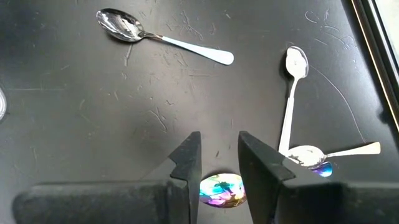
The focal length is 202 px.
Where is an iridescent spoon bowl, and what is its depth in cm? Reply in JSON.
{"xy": [222, 188], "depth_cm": 25.3}
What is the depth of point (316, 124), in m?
0.298
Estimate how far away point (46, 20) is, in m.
0.231
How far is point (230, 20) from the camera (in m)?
0.279
